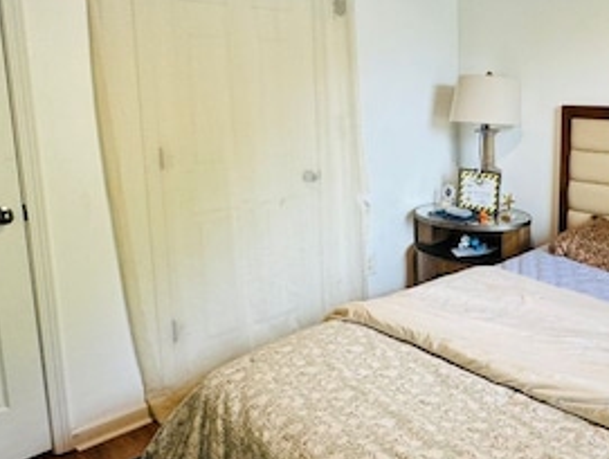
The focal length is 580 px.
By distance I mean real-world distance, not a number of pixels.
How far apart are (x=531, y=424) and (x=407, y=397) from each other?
0.32 meters

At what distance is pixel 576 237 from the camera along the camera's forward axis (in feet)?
8.21

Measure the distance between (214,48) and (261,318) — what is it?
4.15ft

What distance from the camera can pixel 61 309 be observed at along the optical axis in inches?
102

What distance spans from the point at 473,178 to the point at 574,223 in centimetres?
64

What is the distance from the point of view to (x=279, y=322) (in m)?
3.04

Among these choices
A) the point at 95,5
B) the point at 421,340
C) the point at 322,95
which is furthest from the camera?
the point at 322,95

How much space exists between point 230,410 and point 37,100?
4.72 ft

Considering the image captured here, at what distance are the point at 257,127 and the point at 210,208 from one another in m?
0.42

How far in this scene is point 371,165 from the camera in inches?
127

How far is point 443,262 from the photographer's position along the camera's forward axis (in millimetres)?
3083

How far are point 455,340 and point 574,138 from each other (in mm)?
1642

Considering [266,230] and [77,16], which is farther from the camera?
[266,230]

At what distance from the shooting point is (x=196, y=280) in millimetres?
2777

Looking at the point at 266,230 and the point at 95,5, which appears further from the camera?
the point at 266,230

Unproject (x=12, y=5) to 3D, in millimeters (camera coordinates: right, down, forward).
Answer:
(-974, -797, 2291)

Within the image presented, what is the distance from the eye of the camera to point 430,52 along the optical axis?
10.9 ft

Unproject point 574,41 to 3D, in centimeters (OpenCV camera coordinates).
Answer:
(140, -98, 274)

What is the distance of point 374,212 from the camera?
3.28m

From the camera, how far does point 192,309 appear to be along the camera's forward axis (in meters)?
2.79

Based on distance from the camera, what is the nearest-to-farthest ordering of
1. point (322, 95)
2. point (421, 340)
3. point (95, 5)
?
point (421, 340) → point (95, 5) → point (322, 95)

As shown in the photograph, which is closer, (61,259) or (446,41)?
(61,259)

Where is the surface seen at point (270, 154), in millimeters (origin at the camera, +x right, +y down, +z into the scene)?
(-126, -365, 2853)
